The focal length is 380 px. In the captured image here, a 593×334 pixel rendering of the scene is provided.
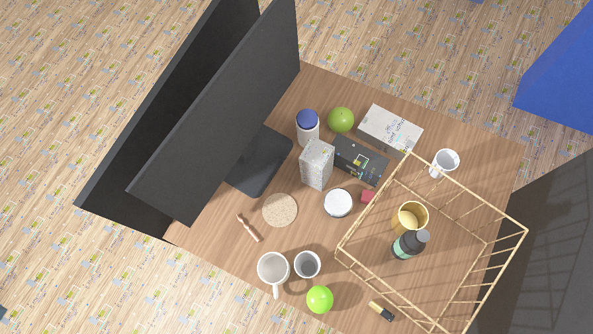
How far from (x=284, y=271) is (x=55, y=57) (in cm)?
223.9

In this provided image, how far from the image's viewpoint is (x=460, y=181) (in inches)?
43.72

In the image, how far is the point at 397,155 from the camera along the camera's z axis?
1118 mm

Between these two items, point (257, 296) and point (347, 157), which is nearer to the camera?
point (347, 157)

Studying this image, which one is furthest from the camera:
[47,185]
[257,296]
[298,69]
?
[47,185]

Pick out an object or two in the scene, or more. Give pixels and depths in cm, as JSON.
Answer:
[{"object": "can", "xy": [338, 203], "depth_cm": 107.3}, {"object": "cup", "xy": [307, 264], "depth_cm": 105.0}, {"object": "mug", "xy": [410, 217], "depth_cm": 107.8}, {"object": "box", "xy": [316, 163], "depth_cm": 94.2}]

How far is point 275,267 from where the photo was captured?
1.052m

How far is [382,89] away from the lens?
86.12 inches

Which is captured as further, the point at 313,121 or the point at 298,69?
the point at 298,69

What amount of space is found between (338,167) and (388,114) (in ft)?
0.713

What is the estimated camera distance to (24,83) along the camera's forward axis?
2.341 m

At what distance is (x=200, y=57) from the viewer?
0.967 meters

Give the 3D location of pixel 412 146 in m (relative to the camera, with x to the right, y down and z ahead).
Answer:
(0.335, -0.058, 1.087)

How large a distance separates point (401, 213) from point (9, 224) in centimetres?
208.8

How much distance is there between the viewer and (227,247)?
1082 mm

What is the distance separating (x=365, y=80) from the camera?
2.214m

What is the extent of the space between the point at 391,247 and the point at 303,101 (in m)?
0.531

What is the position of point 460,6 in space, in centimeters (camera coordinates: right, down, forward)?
(102.6, -99.7, 235.3)
